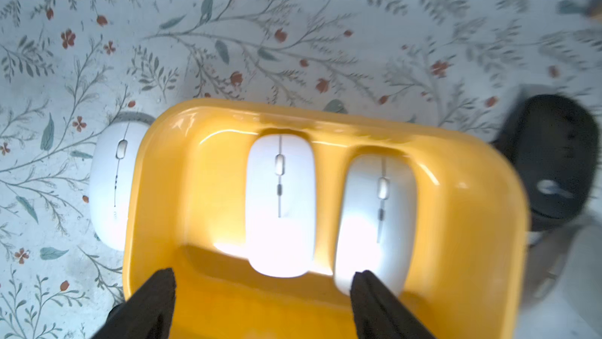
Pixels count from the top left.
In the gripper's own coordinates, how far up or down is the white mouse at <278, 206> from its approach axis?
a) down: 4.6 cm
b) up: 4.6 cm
a)
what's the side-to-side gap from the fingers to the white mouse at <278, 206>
right: 0.8 cm
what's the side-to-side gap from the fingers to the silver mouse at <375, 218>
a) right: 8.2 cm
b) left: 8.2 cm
a)
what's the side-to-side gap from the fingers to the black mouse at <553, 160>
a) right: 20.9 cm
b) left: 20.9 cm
a)
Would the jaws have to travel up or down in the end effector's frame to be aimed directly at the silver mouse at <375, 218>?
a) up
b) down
b)
